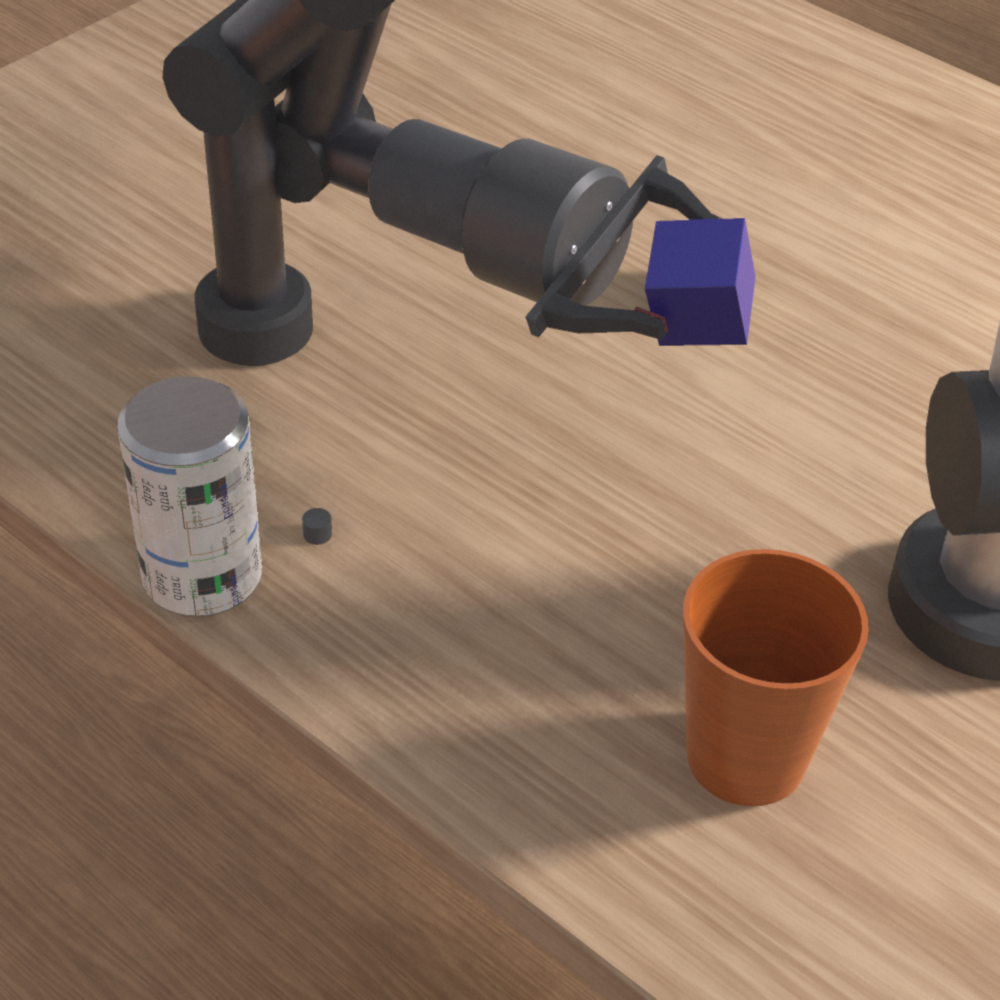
(1) For this image, determine the depth of the cup at (768,641). No need to be exact. Say it as you would aloud.
Solution: nine hundred twenty-nine millimetres
(2) For this image, determine the depth of the cube at (701,281). No need to be exact. Say it as you would aloud.
Solution: nine hundred twenty-nine millimetres
(3) For this image, determine the depth of the can at (192,494). No need to be exact. Say it as you would aloud.
Solution: nine hundred twenty-nine millimetres
(4) For this image, determine the depth of the cap at (317,526). No need to be exact. Say it as you would aloud.
Solution: one thousand thirty-one millimetres
(5) For this image, determine the depth of point (79,987). No need to be exact. Say it as you would aloud.
Solution: one thousand seven hundred seventy-two millimetres
(6) For this image, determine the depth of point (290,295). No need to be exact. Say it as you would aloud.
Solution: one thousand one hundred forty millimetres
(7) If I'm looking through this camera, how far away is point (287,83)? No need to be exact. Say it as you would aloud.
Solution: one thousand thirty-eight millimetres
(8) camera to point (743,244) distance pls
No need to be exact. Say it as you would aloud.
Solution: nine hundred forty-four millimetres
